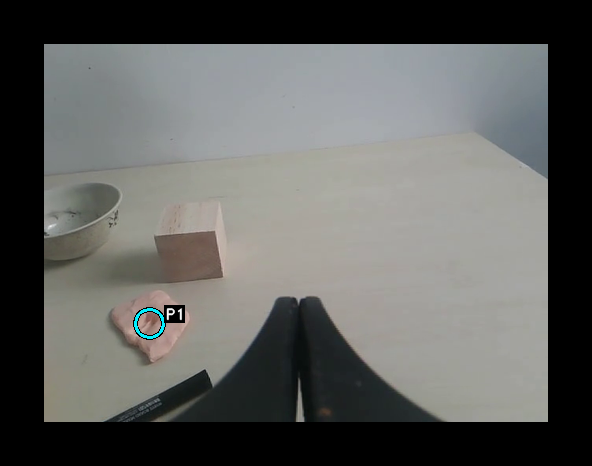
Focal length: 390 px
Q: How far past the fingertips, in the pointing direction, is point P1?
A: around 0.201 m
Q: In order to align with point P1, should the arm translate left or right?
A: left
